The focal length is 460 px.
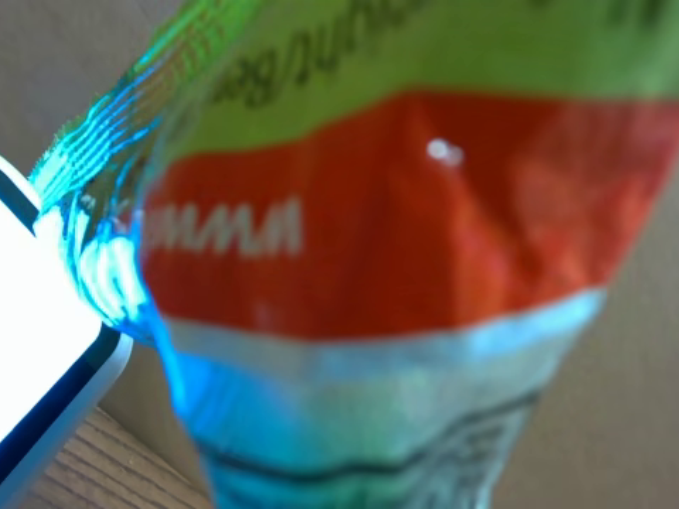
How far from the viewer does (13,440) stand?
108 mm

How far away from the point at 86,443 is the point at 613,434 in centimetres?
33.3

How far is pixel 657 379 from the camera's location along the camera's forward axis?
306 mm

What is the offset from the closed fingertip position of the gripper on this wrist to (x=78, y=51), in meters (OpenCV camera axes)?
(-0.100, -0.114, 0.081)

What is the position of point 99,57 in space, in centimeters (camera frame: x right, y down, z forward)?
(-9.5, -7.8, 17.8)

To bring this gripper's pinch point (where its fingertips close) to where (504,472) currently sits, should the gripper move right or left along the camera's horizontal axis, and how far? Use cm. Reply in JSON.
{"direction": "right", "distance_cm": 11.7}

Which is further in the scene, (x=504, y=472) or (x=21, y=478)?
(x=504, y=472)

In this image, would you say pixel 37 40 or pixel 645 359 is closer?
pixel 37 40

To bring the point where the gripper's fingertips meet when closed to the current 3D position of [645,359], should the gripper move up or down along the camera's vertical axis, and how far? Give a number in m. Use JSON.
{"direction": "down", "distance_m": 0.033}

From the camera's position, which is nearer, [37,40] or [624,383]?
[37,40]

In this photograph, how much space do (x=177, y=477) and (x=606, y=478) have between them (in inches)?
12.01

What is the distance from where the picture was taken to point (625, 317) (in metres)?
0.278

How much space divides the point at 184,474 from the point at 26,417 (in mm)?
179

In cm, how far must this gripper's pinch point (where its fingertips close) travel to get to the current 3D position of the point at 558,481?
31.7

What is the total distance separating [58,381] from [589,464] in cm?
35.1

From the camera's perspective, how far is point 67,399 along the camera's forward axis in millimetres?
121

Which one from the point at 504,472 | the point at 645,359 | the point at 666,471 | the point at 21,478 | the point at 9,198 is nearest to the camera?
the point at 21,478

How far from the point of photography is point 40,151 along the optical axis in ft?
0.619

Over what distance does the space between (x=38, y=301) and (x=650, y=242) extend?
28.9cm

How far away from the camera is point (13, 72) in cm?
17.5

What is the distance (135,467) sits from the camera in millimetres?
238

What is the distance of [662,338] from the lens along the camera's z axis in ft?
0.955

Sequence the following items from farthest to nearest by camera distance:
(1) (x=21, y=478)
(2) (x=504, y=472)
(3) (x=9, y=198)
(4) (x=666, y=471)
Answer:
1. (4) (x=666, y=471)
2. (2) (x=504, y=472)
3. (3) (x=9, y=198)
4. (1) (x=21, y=478)

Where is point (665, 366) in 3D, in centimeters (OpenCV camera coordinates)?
(21.4, 7.4, 30.2)

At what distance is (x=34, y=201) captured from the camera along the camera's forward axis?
0.138m

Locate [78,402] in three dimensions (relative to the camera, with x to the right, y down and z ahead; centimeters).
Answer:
(-7.2, 4.1, 12.4)

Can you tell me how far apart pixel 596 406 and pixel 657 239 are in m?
0.121
